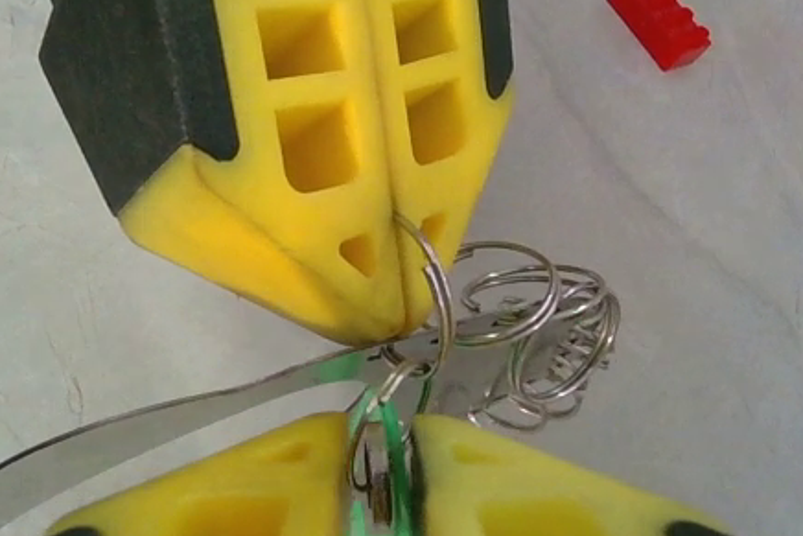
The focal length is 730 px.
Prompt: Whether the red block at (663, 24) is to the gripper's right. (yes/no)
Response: Yes.

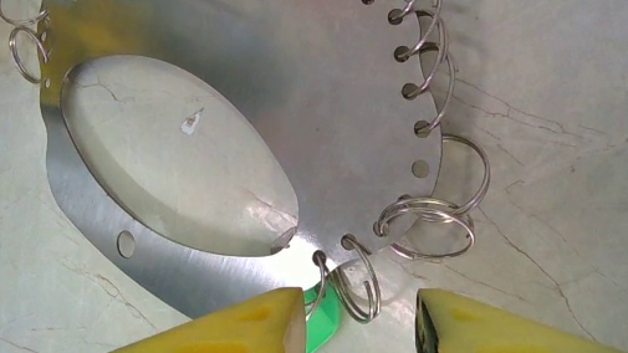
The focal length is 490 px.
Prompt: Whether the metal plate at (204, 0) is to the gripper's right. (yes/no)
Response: No.

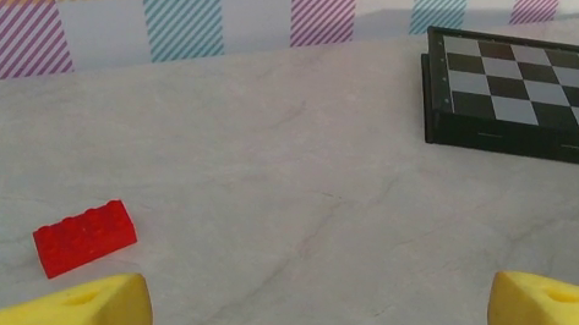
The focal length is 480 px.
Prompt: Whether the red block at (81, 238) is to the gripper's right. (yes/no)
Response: No.

